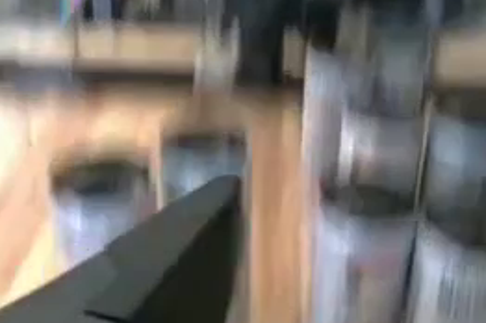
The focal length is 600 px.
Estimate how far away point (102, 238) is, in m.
0.316
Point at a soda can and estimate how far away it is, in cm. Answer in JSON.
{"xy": [102, 195], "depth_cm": 31.8}
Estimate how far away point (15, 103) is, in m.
0.701
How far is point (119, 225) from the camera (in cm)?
31.7
